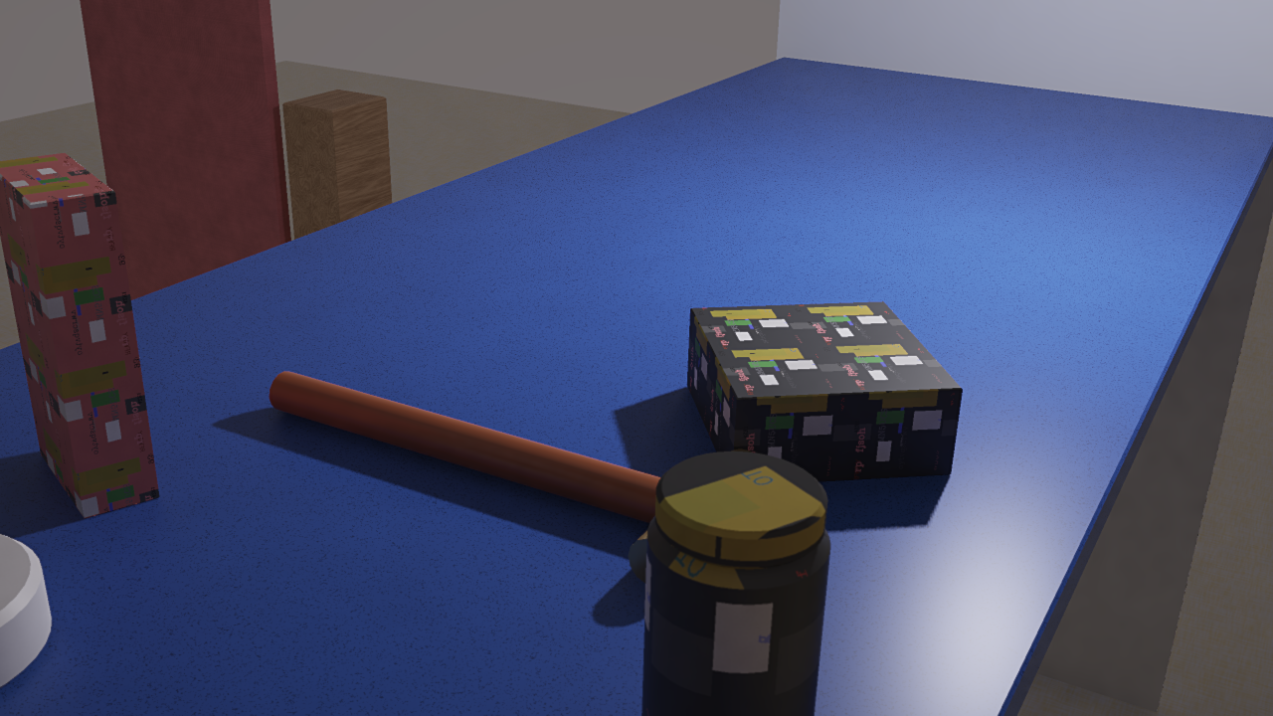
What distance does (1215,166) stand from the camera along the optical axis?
1.409 meters

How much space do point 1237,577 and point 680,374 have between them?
6.220ft

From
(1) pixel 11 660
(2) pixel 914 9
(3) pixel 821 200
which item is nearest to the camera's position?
(1) pixel 11 660

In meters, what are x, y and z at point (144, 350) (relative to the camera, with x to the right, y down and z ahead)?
(-0.340, -0.005, 0.884)

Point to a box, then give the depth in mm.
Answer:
(823, 389), 718 mm

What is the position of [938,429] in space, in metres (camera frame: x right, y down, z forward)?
(0.173, 0.041, 0.732)

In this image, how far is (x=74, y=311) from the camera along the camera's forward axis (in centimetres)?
63.9

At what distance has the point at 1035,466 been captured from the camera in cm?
75.8

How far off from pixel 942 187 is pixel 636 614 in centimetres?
81.7

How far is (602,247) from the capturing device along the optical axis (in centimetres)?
110.9

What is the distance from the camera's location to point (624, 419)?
0.804 meters

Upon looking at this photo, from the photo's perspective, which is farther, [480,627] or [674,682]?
[480,627]

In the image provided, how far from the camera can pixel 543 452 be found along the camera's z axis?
0.707 meters

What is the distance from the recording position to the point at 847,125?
1546 mm

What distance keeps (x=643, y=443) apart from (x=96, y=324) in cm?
31.3

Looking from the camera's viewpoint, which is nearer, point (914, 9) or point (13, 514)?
point (13, 514)

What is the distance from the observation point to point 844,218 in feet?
3.945

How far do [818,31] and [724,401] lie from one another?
1.297 m
